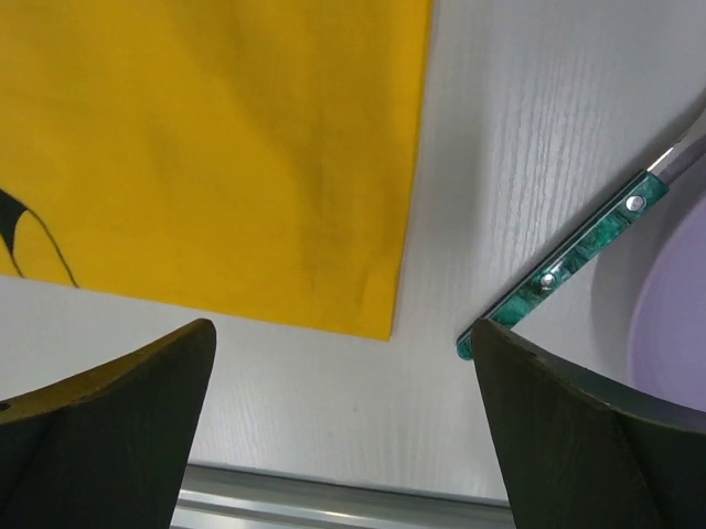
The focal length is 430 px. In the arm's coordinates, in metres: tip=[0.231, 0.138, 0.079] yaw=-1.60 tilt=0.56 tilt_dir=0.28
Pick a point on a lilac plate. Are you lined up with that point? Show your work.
Lilac plate: pixel (673, 299)
Going straight down, the gripper lands at: (369, 263)
Error right in the image ≈ 0.136 m
Error up in the image ≈ -0.006 m
Image right, in the arm's axes = (cos(yaw), sin(yaw)) = (cos(-1.60), sin(-1.60)) = (-0.029, -1.000)
Image up, in the arm's axes = (-sin(yaw), cos(yaw)) = (1.000, -0.029)
Move = error right · image right + error up · image up = 0.136 · (-0.029, -1.000) + (-0.006) · (1.000, -0.029) = (-0.010, -0.136) m
Goal = tip + move = (0.231, 0.138) + (-0.010, -0.136) = (0.221, 0.002) m
Length of the move = √((-0.010)² + (-0.136)²) = 0.136 m
Lined up (within 0.02 m)? 0.136 ≥ 0.02, so no
